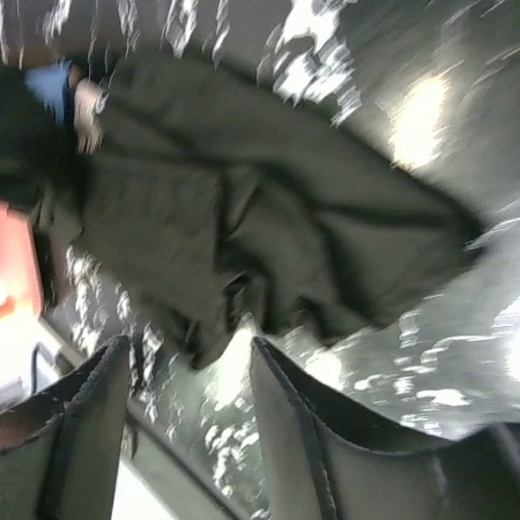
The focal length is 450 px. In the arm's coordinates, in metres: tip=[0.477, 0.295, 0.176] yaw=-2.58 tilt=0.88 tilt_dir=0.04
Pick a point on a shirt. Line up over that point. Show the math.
Shirt: pixel (200, 221)
Going straight down, the gripper lands at: (397, 225)
Error right in the picture ≈ -0.129 m
Error up in the picture ≈ -0.024 m
Picture right, in the arm's axes = (cos(yaw), sin(yaw)) = (cos(-2.58), sin(-2.58)) = (-0.846, -0.533)
Picture up, in the arm's axes = (-sin(yaw), cos(yaw)) = (0.533, -0.846)
Move = error right × picture right + error up × picture up = -0.129 × (-0.846, -0.533) + (-0.024) × (0.533, -0.846) = (0.096, 0.089) m
New position = tip + move = (0.477, 0.295) + (0.096, 0.089) = (0.573, 0.384) m
Distance to move = √(0.096² + 0.089²) = 0.131 m
Lined up before the move (within 0.02 m)? 0.131 ≥ 0.02, so no
